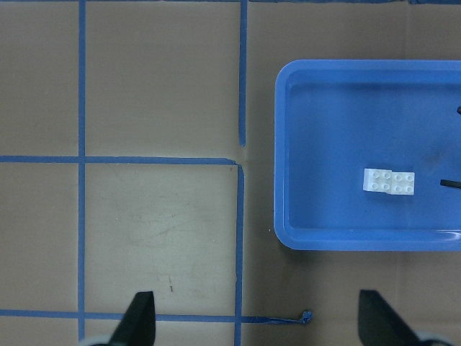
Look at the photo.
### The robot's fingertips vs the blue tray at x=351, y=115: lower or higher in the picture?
lower

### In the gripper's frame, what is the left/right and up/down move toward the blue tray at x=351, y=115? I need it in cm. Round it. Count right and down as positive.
[16, -11]

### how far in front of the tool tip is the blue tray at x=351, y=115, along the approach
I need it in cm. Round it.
35

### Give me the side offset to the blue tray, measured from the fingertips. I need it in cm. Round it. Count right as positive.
16

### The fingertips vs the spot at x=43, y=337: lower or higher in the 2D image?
higher

